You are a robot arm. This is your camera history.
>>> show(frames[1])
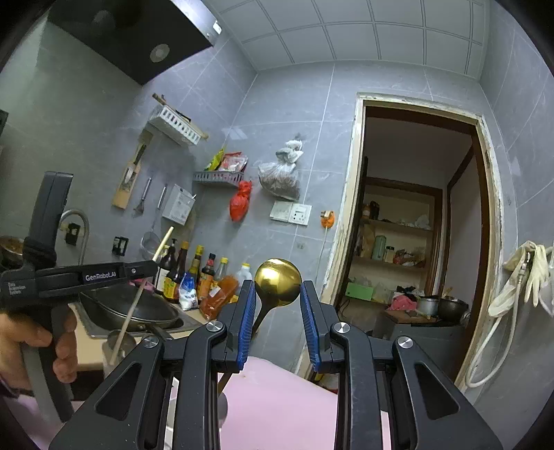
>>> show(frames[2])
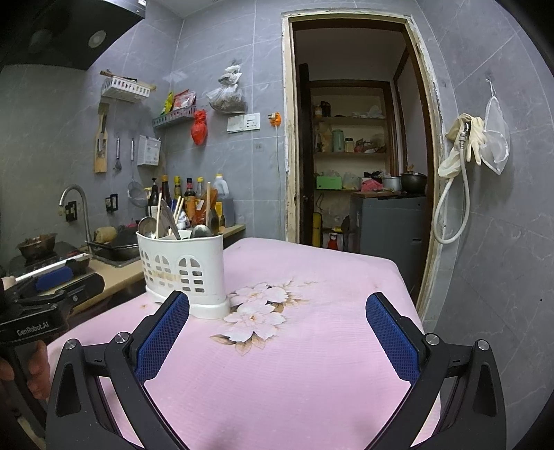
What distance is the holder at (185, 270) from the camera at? Approximately 29.4 cm
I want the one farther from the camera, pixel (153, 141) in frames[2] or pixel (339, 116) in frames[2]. Pixel (339, 116) in frames[2]
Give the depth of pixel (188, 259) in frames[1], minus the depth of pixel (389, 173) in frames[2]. -81.4 cm
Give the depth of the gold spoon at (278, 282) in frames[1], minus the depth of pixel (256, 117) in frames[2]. -78.8 cm
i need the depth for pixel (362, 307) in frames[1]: Approximately 183.0 cm
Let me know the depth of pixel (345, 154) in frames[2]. Approximately 204.4 cm
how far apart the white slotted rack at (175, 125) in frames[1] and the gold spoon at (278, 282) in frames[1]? Approximately 89.0 cm
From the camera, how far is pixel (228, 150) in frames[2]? Approximately 98.9 cm
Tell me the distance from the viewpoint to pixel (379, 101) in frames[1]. Approximately 86.7 cm
